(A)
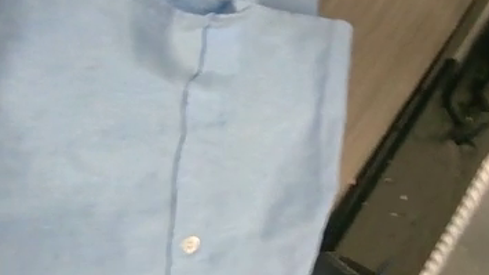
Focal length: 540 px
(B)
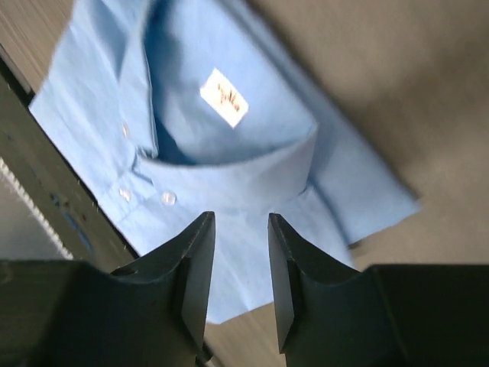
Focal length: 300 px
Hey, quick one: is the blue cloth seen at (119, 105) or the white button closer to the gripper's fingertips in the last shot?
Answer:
The white button
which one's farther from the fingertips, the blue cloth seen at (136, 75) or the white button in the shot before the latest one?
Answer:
The white button
